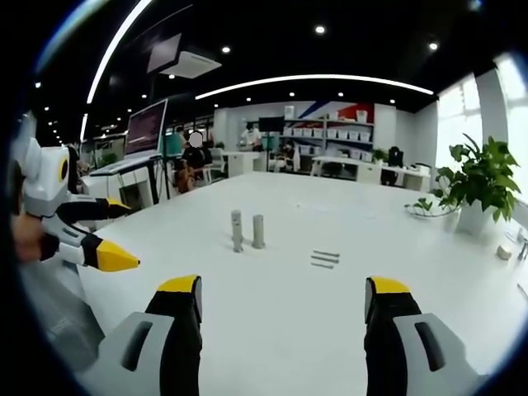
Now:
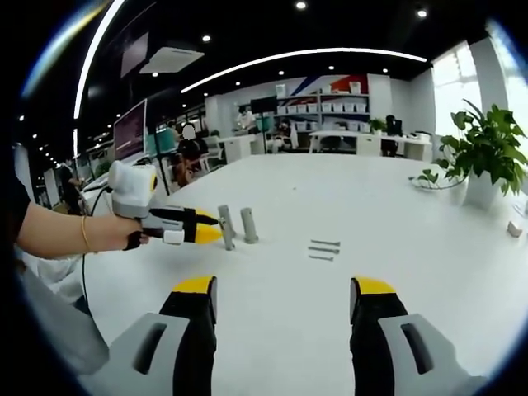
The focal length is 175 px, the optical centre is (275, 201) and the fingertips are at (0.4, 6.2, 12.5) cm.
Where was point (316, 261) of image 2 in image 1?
[318, 268]
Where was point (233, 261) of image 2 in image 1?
[241, 262]
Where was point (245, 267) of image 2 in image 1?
[251, 268]
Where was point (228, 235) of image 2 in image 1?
[238, 238]
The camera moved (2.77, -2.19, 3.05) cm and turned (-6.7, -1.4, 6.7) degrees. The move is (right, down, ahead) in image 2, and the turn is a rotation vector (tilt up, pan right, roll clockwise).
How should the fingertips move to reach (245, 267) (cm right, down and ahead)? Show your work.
In image 1: (251, 268)
Lens distortion: small
Corrected for the turn = (251, 268) rotated by (6.7, 1.4, -6.7) degrees = (263, 247)
Parallax in y = 247 - 267 = -20 px
Pixels from centre = 247 - 201 = 46 px
Depth = (focal length * move down - pixels from centre * move ahead) / parallax = (175 * (-2.19) - 46 * 3.05) / (-20) = (-383.25 - 140.3) / (-20) = -523.55 / (-20) = 26.2 cm
Right of the camera ~ -4.7 cm
Down from the camera ~ 10.5 cm
From the fingertips = (right, down, depth) - fingertips = (-4.7, 10.5, 26.2) - (0.4, 6.2, 12.5) = (-5.1, 4.3, 13.7) cm
Would closing now pinch that exact spot? no
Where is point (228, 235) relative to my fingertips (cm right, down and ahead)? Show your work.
In image 1: (238, 238)
Lens distortion: too large to triangulate
Depth ~ 30.3 cm
Right of the camera ~ -8.4 cm
Down from the camera ~ 6.2 cm
From the fingertips = (right, down, depth) - fingertips = (-8.4, 6.2, 30.3) - (0.4, 6.2, 12.5) = (-8.8, 0.0, 17.8) cm
Would closing now pinch that exact spot? no
